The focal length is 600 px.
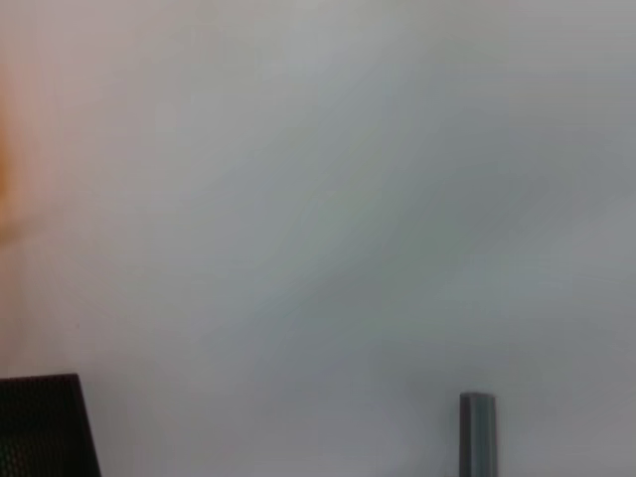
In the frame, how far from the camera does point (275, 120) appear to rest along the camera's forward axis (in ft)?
0.864

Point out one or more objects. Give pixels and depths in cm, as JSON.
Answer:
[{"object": "grey stick", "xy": [477, 435], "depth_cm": 21.2}]

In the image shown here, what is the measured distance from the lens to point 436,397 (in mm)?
228

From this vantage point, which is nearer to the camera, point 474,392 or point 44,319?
point 474,392

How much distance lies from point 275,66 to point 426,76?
0.066m

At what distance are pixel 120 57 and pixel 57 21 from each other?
0.139ft

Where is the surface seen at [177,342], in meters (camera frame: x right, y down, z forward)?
(-0.056, 0.043, 0.255)

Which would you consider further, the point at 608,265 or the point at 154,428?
the point at 154,428

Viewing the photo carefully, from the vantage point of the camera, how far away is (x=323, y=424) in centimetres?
23.6

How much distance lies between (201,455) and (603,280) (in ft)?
0.552

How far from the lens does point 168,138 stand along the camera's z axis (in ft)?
0.898

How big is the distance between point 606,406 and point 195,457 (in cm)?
15.6

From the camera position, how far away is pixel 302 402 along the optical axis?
23.9cm

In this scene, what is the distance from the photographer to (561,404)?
8.62 inches

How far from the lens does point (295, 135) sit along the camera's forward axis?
0.260 metres

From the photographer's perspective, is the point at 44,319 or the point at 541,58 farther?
the point at 44,319

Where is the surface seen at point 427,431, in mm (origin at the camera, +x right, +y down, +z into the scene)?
(43, 71, 227)

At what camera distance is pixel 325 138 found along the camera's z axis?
0.843 ft
